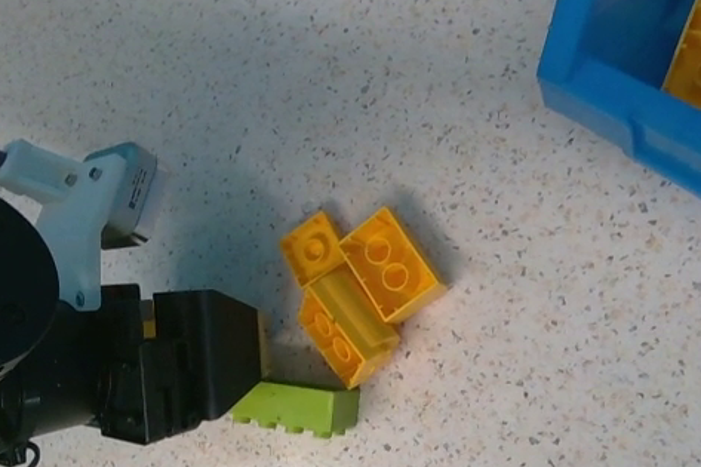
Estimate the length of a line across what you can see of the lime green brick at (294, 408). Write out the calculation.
Physical size ~ 2.3 cm
Edges: (292, 432), (297, 386)
Apparent size = sqrt((297 - 292)**2 + (432 - 386)**2) = 46 px
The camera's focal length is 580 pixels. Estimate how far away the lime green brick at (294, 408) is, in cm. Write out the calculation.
Distance from the camera = focal length * physical size / apparent size = 580 * 2.3 / 46 = 29.0 cm
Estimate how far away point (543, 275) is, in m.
0.267
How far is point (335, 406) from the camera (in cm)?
28.0
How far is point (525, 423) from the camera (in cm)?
26.6
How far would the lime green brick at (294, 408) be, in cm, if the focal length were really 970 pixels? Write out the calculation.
Distance from the camera = focal length * physical size / apparent size = 970 * 2.3 / 46 = 48.5 cm
